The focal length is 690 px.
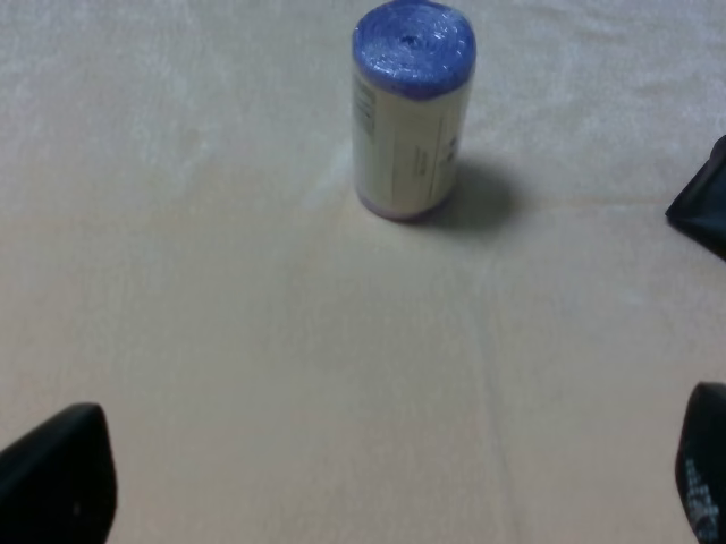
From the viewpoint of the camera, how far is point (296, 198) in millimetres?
399

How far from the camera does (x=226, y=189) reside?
398mm

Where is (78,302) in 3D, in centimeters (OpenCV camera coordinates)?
(-14.6, 1.3, 34.8)

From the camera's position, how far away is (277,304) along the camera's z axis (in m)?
0.359

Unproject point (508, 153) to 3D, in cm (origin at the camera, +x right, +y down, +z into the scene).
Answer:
(8.8, -7.7, 43.4)

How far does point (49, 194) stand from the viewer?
38.5 centimetres

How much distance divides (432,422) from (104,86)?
29.3 centimetres

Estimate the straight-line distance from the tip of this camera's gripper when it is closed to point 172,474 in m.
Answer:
0.037

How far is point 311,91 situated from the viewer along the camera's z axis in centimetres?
45.0

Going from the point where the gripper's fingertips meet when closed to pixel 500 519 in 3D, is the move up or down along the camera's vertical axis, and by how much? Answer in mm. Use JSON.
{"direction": "down", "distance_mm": 77}

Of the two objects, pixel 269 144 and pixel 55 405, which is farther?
pixel 269 144

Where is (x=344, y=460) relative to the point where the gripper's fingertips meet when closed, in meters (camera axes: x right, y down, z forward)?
(-0.015, 0.054, 0.189)

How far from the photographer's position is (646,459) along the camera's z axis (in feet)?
0.342

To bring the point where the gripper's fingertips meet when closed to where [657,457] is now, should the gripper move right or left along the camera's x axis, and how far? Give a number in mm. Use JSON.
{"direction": "right", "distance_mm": 38}

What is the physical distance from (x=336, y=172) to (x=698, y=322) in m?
0.218

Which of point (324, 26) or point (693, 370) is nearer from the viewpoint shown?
point (693, 370)

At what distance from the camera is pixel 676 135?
0.451m

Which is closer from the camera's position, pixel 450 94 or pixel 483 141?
pixel 450 94

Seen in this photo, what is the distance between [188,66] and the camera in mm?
454

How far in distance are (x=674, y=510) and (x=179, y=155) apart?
1.193 ft

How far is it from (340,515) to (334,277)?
0.416 feet

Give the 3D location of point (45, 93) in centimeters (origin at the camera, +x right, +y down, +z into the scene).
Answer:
(-20.0, -11.3, 42.9)

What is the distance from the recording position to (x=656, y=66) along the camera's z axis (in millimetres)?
489

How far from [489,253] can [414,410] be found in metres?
0.109

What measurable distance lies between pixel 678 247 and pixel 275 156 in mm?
242
